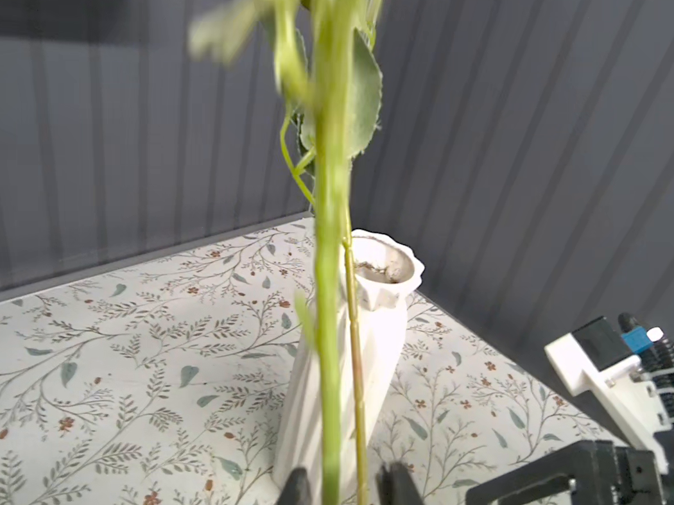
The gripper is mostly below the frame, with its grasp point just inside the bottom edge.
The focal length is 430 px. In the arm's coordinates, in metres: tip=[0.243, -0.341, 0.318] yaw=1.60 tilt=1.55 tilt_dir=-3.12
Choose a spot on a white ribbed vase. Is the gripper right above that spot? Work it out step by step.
White ribbed vase: at (380, 336)
Where the gripper would land: below the image
Offset right in the image ≈ 0.049 m
Offset up in the image ≈ 0.177 m
Image right, in the arm's axes = (cos(yaw), sin(yaw)) = (cos(1.60), sin(1.60)) = (-0.029, 1.000)
Image up, in the arm's axes = (-sin(yaw), cos(yaw)) = (-1.000, -0.029)
Move = offset right × image right + offset up × image up = 0.049 × (-0.029, 1.000) + 0.177 × (-1.000, -0.029) = (-0.178, 0.044) m
Target = tip + move = (0.243, -0.341) + (-0.178, 0.044) = (0.065, -0.297) m
Distance to move = √((-0.178)² + 0.044²) = 0.183 m
Lined up (within 0.02 m)? 0.183 ≥ 0.02, so no
